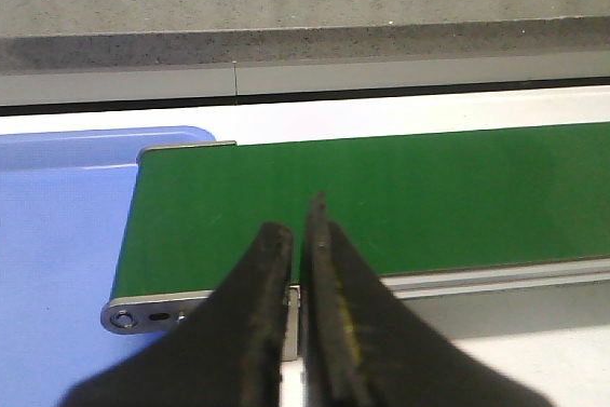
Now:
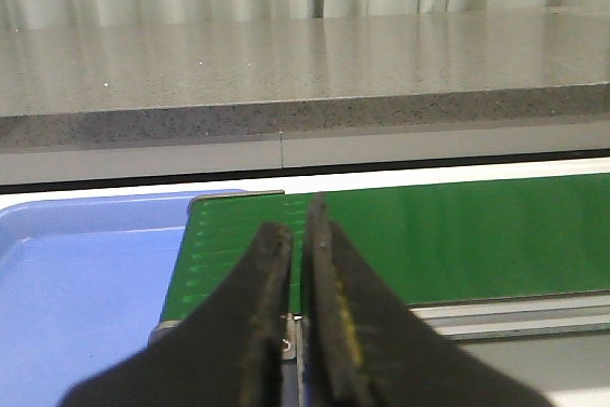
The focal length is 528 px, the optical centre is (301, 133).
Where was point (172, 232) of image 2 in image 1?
[122, 170]
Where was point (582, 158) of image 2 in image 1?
[531, 88]
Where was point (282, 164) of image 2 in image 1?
[236, 91]
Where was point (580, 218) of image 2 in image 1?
[517, 178]
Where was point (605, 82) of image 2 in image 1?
[561, 17]
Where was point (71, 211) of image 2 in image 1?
[16, 148]
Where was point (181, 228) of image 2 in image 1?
[132, 170]
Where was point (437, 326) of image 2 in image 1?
hidden
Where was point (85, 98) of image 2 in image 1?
[21, 17]
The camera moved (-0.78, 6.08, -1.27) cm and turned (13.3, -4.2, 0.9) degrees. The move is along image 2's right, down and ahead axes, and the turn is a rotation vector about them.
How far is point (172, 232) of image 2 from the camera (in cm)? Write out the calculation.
Match in image 1: (122, 170)
Lens distortion: small
Without the rotation = (122, 170) rotated by (-13.3, 4.2, -0.9) degrees = (159, 298)
Parallax in y = 298 - 232 = 66 px
Pixels from centre = 298 - 133 = 165 px
Depth = (focal length * move down - pixels from centre * move ahead) / parallax = (528 * 6.08 - 165 * (-1.27)) / 66 = (3210.24 - (-209.55)) / 66 = 3419.79 / 66 = 51.8 cm
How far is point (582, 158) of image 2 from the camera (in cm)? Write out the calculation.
Match in image 1: (531, 88)
Lens distortion: small
Without the rotation = (531, 88) rotated by (-13.3, 4.2, -0.9) degrees = (581, 208)
Parallax in y = 208 - 158 = 50 px
Pixels from centre = 208 - 133 = 75 px
Depth = (focal length * move down - pixels from centre * move ahead) / parallax = (528 * 6.08 - 75 * (-1.27)) / 50 = (3210.24 - (-95.25)) / 50 = 3305.49 / 50 = 66.1 cm
